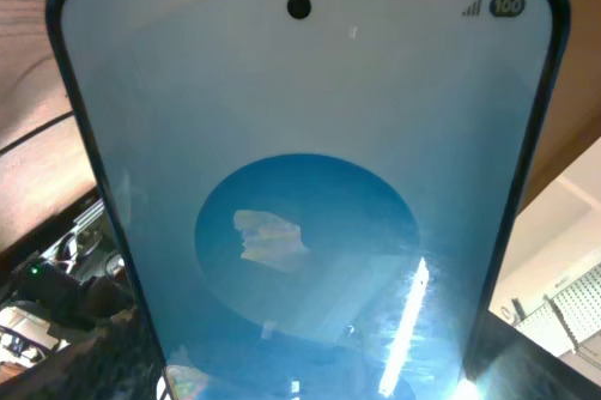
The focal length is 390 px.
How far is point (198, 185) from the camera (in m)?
0.069
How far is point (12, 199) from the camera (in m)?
0.421
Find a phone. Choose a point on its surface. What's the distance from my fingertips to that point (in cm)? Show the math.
Where the fingertips would meet: pixel (320, 327), depth ≈ 9.5 cm
Phone: pixel (311, 110), depth ≈ 6.2 cm
Forward = object depth - fingertip depth = 6.2 - 9.5 = -3.3 cm
Right of the fingertips ≈ -0.1 cm
Down from the fingertips ≈ -4.6 cm
Total distance = √(forward² + right² + down²) = √((-3.3)² + (-0.1)² + (-4.6)²) = 5.7 cm
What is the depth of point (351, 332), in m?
0.085
